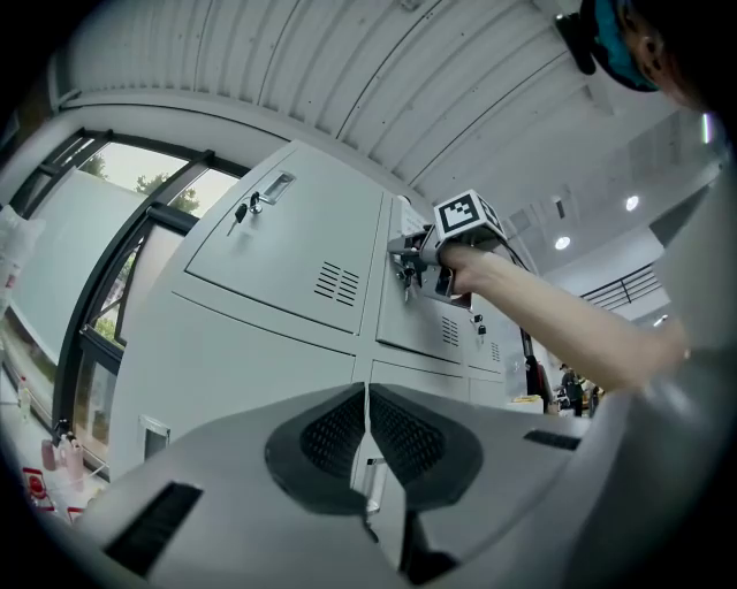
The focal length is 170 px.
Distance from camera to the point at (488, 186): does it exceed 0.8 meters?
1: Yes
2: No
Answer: 1
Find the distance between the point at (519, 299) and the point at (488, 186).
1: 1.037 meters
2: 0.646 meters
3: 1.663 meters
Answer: 3
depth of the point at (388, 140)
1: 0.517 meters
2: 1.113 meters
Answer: 2
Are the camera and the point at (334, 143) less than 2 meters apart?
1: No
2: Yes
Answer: 2
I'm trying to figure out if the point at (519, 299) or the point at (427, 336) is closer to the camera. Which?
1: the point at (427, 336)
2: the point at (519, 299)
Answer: 2
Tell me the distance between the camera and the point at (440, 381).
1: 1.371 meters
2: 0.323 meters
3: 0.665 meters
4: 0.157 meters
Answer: 2
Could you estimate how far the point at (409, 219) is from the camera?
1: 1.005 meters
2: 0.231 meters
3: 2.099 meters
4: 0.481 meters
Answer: 4
